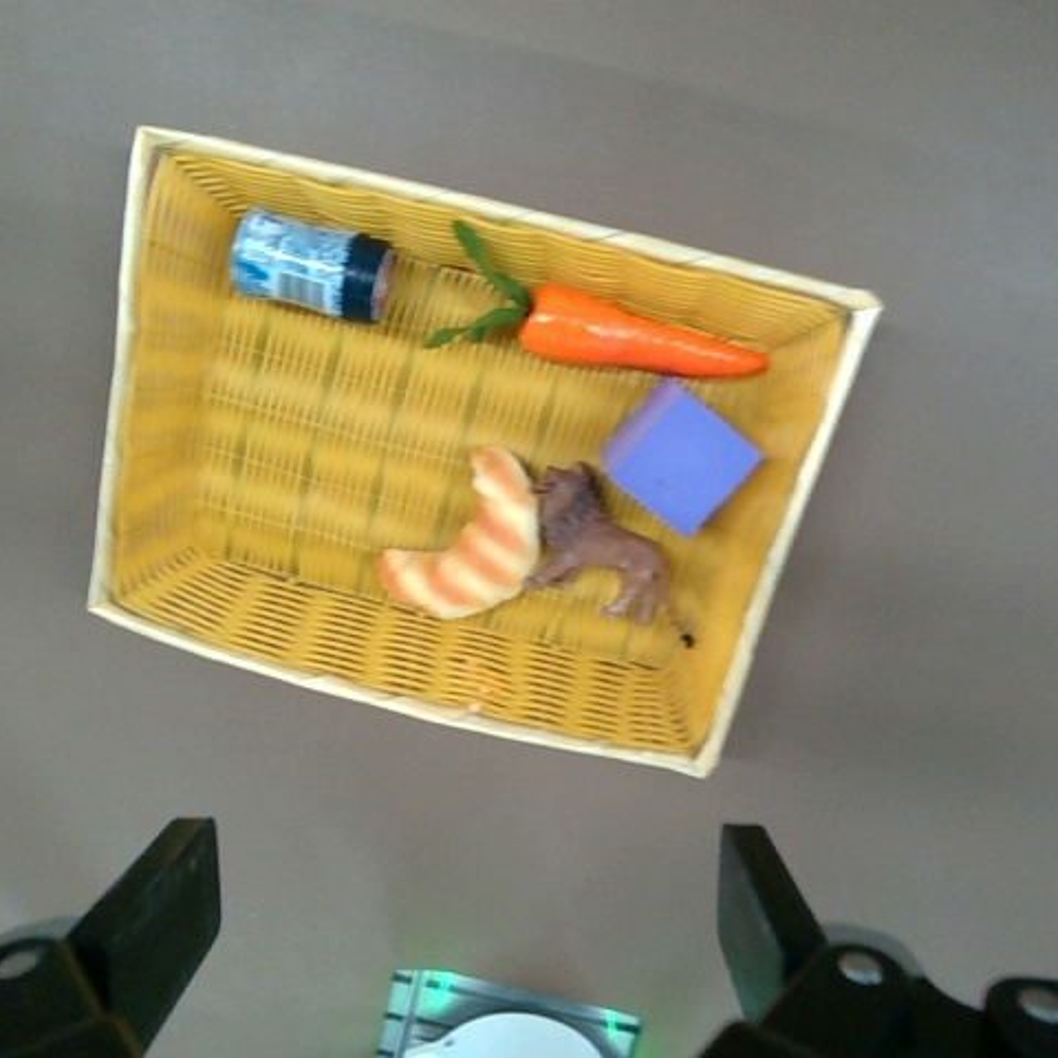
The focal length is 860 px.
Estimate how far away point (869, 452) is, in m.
0.518
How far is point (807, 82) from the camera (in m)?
0.466
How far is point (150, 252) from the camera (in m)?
0.455
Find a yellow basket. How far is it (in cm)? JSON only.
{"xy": [292, 441], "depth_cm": 53.4}
